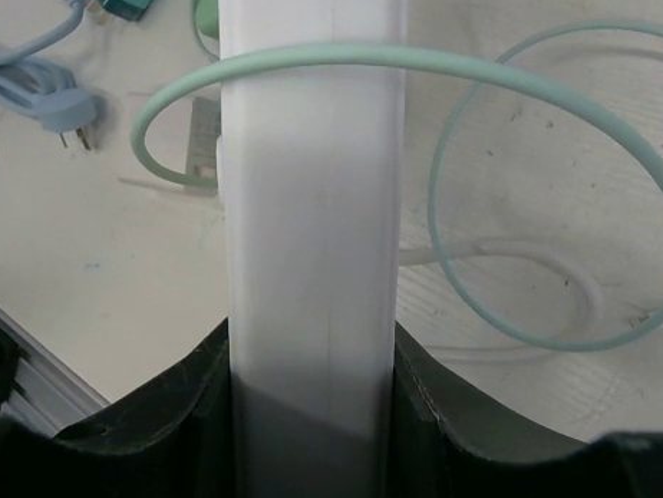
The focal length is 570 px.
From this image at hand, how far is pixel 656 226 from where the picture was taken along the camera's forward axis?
8.87 inches

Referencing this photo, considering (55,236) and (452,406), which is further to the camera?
(55,236)

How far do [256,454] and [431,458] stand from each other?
0.043 m

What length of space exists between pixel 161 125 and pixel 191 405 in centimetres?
30.0

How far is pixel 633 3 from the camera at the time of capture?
0.227 meters

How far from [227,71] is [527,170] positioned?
19.4 centimetres

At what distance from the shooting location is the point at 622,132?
22.9 cm

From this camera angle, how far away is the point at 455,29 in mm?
262

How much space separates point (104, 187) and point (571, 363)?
30.9 centimetres

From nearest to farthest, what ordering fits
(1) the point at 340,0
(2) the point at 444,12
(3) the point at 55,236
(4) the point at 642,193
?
(1) the point at 340,0
(4) the point at 642,193
(2) the point at 444,12
(3) the point at 55,236

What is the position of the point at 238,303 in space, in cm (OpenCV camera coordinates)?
(-1.6, 0.9, 9.4)

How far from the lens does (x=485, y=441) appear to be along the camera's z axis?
0.217 ft

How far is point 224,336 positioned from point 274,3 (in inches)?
2.71

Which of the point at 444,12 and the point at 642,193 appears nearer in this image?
the point at 642,193

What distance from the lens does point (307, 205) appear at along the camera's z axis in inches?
3.53

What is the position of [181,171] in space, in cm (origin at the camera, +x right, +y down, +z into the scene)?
(-9.3, -4.8, 34.7)

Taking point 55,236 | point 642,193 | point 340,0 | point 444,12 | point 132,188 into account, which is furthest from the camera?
point 55,236

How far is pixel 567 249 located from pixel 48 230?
1.174 feet

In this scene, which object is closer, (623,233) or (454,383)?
(454,383)

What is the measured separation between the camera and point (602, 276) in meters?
0.235

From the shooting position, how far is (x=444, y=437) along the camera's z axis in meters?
0.067

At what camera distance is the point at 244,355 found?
97 mm

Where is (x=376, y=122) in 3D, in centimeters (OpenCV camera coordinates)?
(0.7, -1.9, 8.7)
